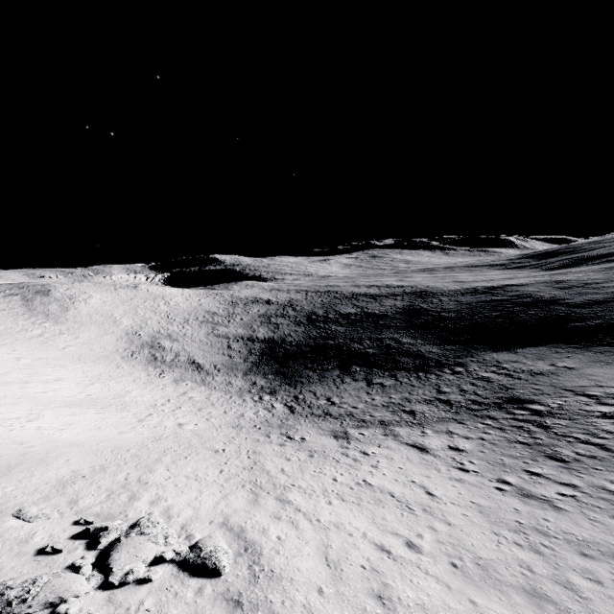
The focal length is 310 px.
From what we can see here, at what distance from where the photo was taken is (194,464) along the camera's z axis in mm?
18578

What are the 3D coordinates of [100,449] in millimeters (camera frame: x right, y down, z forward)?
(-12711, 8759, 18875)

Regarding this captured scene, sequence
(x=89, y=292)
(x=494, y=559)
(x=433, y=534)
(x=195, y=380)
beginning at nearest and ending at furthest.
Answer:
1. (x=494, y=559)
2. (x=433, y=534)
3. (x=195, y=380)
4. (x=89, y=292)

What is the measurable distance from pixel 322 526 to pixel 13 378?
33.8 m

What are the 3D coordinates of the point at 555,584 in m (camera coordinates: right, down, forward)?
(6.70, 7.48, 8.27)

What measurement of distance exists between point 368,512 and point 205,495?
24.4ft

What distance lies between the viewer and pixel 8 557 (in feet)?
30.0

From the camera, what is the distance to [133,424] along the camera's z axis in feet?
81.8

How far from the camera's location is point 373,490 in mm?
14484

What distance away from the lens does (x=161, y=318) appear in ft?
217

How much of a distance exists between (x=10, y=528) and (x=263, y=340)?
49.4m

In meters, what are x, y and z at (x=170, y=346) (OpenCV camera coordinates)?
(-24.10, 7.02, 54.12)

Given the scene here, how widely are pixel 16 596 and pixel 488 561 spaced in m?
12.8

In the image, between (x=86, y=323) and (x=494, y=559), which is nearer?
(x=494, y=559)

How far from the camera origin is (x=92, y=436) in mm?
20734

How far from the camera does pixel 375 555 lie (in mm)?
9789

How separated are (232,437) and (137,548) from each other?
52.1 ft

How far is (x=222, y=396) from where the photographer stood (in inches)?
1508

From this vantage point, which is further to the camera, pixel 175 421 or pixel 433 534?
pixel 175 421

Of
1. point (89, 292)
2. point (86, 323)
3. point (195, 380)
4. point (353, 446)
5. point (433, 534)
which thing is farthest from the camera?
point (89, 292)

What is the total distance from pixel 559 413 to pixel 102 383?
4445 centimetres

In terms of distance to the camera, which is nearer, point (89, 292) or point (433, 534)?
point (433, 534)

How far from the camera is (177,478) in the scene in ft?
53.4
